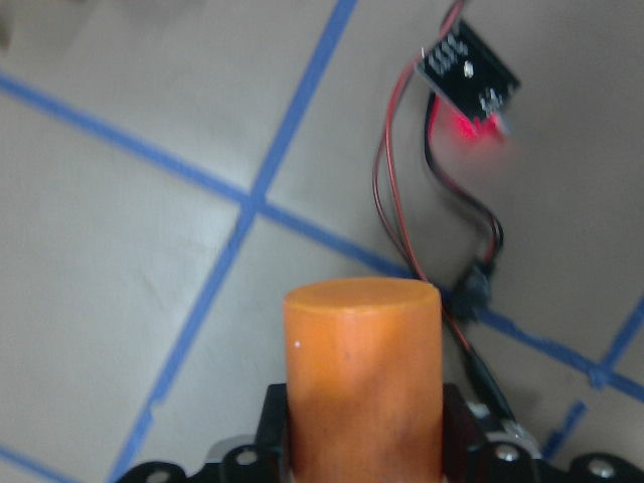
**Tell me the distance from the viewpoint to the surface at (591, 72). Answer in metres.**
around 0.265 m

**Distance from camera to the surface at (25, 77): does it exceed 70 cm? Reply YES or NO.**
NO

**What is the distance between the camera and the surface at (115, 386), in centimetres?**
around 32.7 cm

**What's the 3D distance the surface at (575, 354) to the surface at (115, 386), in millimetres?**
around 309 mm

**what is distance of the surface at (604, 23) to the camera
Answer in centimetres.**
around 26.0 cm

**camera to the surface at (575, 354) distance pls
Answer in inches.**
around 11.7 in

